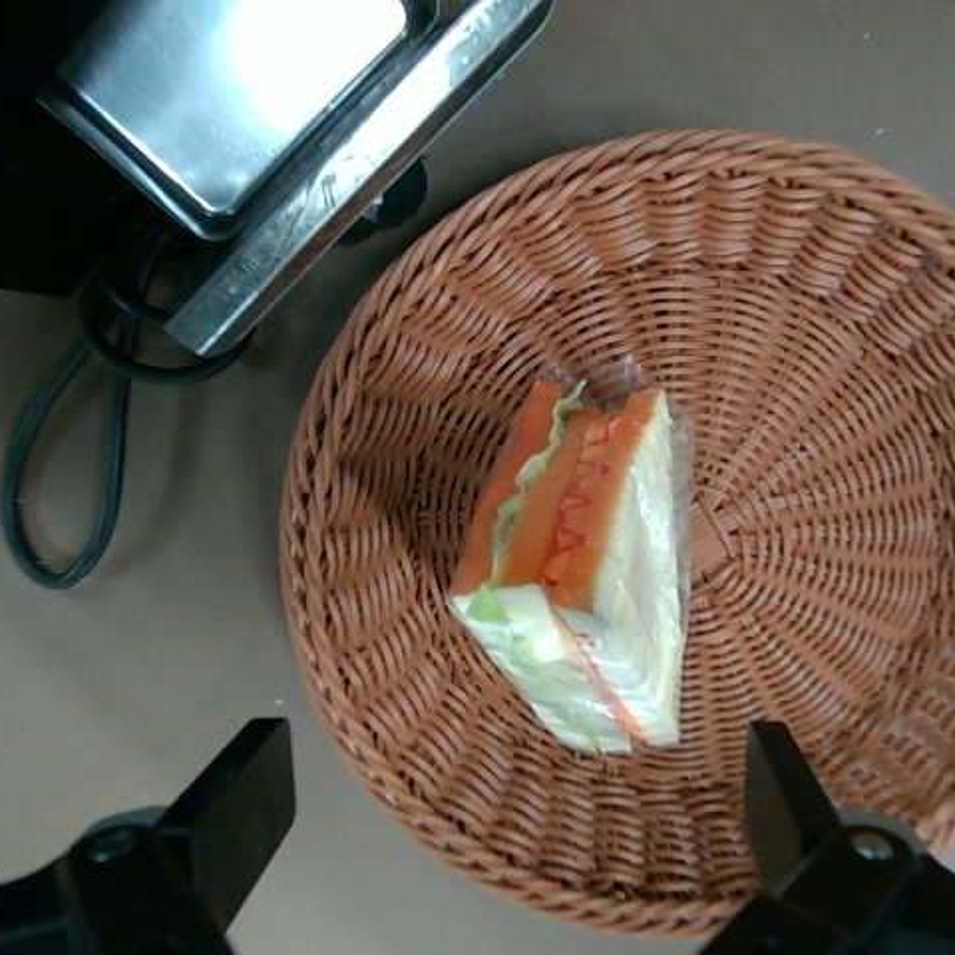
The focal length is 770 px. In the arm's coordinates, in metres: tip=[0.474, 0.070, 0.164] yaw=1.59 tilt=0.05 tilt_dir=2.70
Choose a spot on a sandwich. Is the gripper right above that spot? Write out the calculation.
Sandwich: at (583, 572)
Spot straight below the gripper: (533, 653)
Gap right in the image ~ 0.013 m
Gap up in the image ~ 0.026 m
Image right, in the arm's axes = (cos(yaw), sin(yaw)) = (cos(1.59), sin(1.59)) = (-0.019, 1.000)
Image up, in the arm's axes = (-sin(yaw), cos(yaw)) = (-1.000, -0.019)
Move = gap right * image right + gap up * image up = 0.013 * (-0.019, 1.000) + 0.026 * (-1.000, -0.019) = (-0.026, 0.013) m
New position = tip + move = (0.474, 0.070) + (-0.026, 0.013) = (0.448, 0.083) m
Distance to move = sqrt((-0.026)**2 + 0.013**2) = 0.029 m
Lined up (within 0.02 m)? 0.029 >= 0.02, so no
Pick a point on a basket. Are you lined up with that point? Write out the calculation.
Basket: at (898, 400)
Spot straight below the gripper: (533, 653)
Gap right in the image ~ 0.142 m
Gap up in the image ~ 0.066 m
Image right, in the arm's axes = (cos(yaw), sin(yaw)) = (cos(1.59), sin(1.59)) = (-0.019, 1.000)
Image up, in the arm's axes = (-sin(yaw), cos(yaw)) = (-1.000, -0.019)
Move = gap right * image right + gap up * image up = 0.142 * (-0.019, 1.000) + 0.066 * (-1.000, -0.019) = (-0.069, 0.141) m
New position = tip + move = (0.474, 0.070) + (-0.069, 0.141) = (0.405, 0.211) m
Distance to move = sqrt((-0.069)**2 + 0.141**2) = 0.157 m
Lined up (within 0.02 m)? 0.157 >= 0.02, so no
